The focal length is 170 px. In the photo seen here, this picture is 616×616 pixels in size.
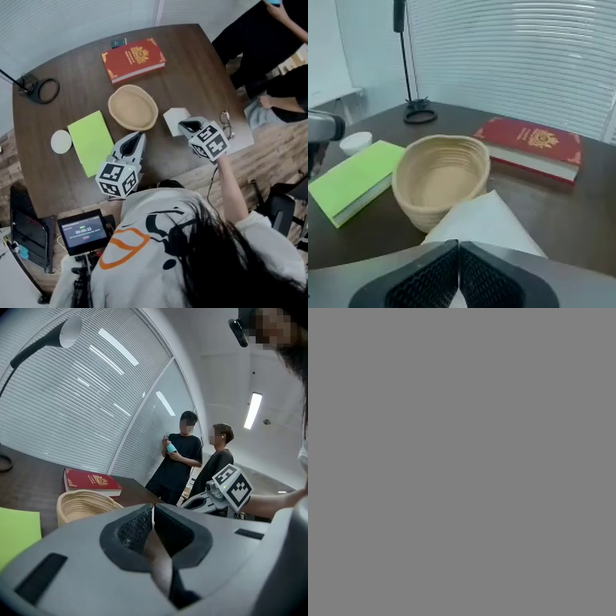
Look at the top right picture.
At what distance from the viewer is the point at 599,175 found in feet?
1.186

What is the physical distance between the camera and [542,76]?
0.616m

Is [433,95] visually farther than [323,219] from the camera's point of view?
Yes

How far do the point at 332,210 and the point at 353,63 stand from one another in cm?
168.4

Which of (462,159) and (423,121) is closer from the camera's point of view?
(462,159)

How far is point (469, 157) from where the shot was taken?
1.183 feet

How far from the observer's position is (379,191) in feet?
1.091

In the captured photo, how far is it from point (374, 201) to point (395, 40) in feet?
3.563

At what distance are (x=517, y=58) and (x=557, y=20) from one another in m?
0.214

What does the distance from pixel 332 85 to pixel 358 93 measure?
0.295m

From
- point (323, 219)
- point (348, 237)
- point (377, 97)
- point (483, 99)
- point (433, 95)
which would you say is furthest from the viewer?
point (377, 97)

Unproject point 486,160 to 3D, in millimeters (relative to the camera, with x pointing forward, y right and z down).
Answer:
(277, 41, 11)

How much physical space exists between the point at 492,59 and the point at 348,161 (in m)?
0.690

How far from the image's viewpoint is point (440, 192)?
0.333 metres

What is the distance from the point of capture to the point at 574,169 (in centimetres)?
33.1

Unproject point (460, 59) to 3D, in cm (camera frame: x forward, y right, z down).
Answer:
(78.2, -0.5, -47.1)

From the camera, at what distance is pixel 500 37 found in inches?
24.78

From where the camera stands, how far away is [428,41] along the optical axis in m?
0.827

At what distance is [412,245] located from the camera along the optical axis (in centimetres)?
24.2

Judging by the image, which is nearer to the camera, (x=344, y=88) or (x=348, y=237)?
(x=348, y=237)

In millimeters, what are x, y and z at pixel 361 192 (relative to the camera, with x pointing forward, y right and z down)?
(299, -197, 75)

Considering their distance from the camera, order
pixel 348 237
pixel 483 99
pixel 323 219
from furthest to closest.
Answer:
pixel 483 99 > pixel 323 219 > pixel 348 237

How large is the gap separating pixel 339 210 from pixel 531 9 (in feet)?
2.770
